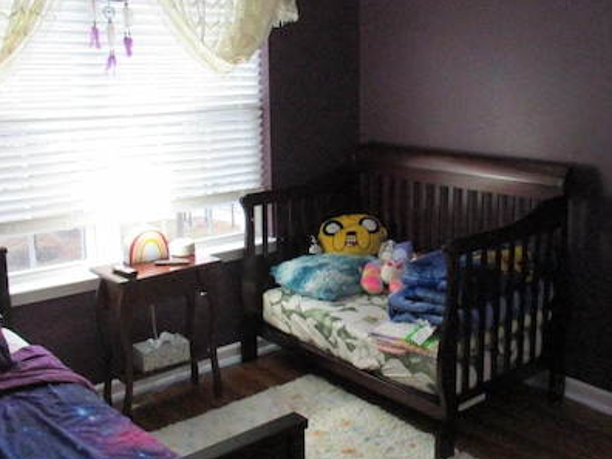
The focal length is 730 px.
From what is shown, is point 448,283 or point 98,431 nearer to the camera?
point 98,431

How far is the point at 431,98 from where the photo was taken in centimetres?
366

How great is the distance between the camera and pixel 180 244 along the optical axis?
330cm

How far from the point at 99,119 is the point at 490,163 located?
1751 millimetres

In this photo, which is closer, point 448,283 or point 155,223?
point 448,283

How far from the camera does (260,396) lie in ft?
10.9

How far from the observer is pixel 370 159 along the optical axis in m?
3.89

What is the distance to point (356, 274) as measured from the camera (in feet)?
11.2

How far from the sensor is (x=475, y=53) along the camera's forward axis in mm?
3406

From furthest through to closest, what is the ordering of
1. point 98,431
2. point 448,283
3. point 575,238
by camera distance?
1. point 575,238
2. point 448,283
3. point 98,431

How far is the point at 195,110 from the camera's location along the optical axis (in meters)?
3.45

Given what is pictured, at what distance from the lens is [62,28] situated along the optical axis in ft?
9.79

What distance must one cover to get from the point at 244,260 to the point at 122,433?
61.2 inches

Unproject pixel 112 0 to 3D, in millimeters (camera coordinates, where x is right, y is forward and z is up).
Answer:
(-826, 3101, 976)

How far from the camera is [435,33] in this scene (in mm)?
3576

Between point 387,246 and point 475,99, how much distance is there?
0.83m

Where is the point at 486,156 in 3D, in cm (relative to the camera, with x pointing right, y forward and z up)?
(85, 338, 34)

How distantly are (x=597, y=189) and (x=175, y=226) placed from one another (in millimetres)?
1988

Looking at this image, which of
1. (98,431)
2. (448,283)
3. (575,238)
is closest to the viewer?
(98,431)

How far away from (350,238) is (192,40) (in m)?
1.23

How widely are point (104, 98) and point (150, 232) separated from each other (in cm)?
61

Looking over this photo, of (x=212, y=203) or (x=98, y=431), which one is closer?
(x=98, y=431)

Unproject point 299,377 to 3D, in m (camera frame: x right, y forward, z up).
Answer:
(-0.03, 3.51, -0.71)
